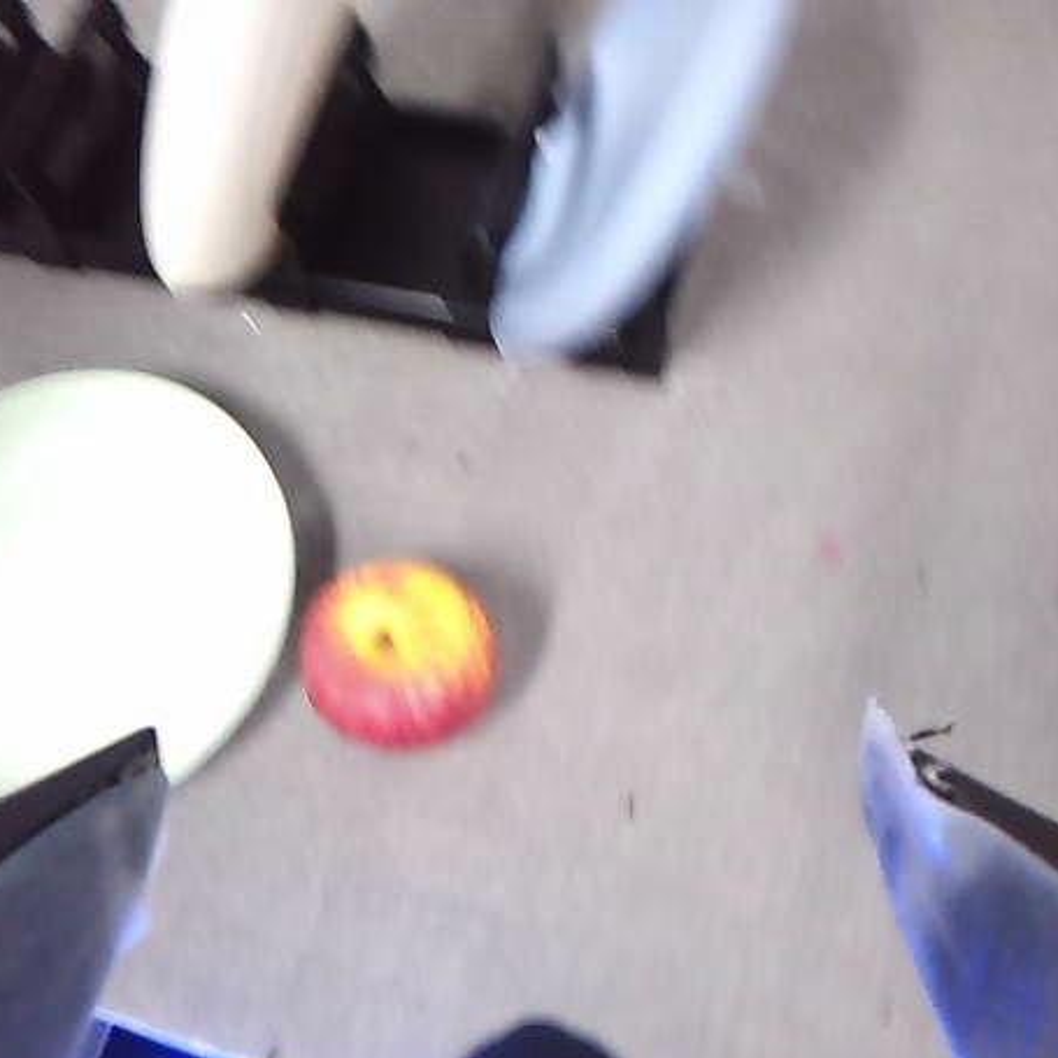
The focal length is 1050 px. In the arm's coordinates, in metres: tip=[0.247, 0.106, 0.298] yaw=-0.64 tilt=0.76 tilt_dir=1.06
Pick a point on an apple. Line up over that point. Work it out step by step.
Apple: at (401, 654)
Where the gripper would land: (601, 899)
Offset right in the picture ≈ -0.069 m
Offset up in the picture ≈ 0.079 m
Picture right, in the arm's axes = (cos(yaw), sin(yaw)) = (cos(-0.64), sin(-0.64)) = (0.802, -0.597)
Picture up, in the arm's axes = (-sin(yaw), cos(yaw)) = (0.597, 0.802)
Move = offset right · picture right + offset up · picture up = -0.069 · (0.802, -0.597) + 0.079 · (0.597, 0.802) = (-0.008, 0.105) m
Goal = tip + move = (0.247, 0.106) + (-0.008, 0.105) = (0.239, 0.211) m
Distance to move = √((-0.008)² + 0.105²) = 0.105 m
Lined up before moving (within 0.02 m)? 0.105 ≥ 0.02, so no
